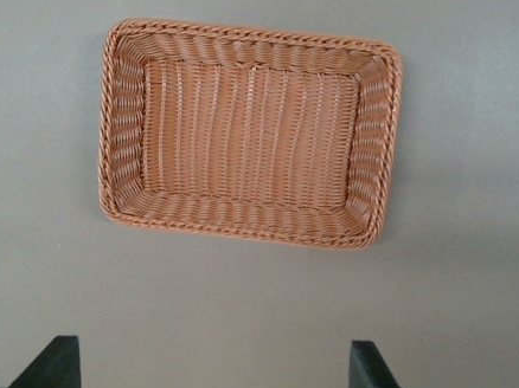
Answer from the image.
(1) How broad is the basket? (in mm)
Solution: 239
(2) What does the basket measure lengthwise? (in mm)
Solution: 340
